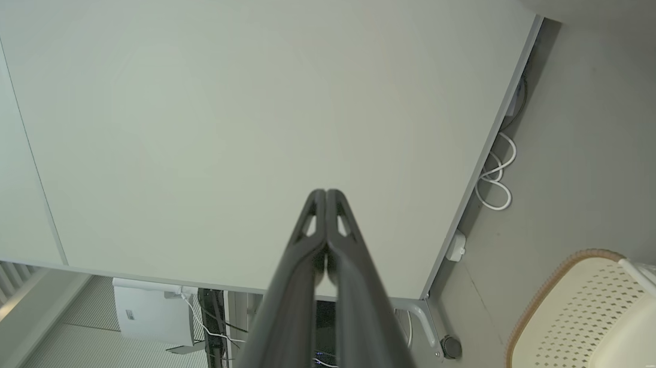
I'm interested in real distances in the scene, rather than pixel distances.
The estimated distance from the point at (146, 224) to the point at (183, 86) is 42.9 centimeters.
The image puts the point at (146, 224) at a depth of 83.7 centimeters.
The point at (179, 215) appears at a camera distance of 82.4 centimeters.
